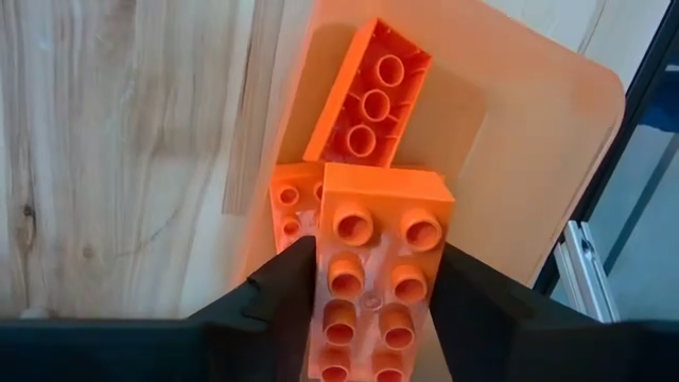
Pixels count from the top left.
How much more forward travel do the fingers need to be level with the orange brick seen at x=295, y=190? 4.5 centimeters in the pointing direction.
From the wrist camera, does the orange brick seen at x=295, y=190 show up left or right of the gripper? I'm going with left.
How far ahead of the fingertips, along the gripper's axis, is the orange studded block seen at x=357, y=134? 5.1 centimeters from the fingertips.
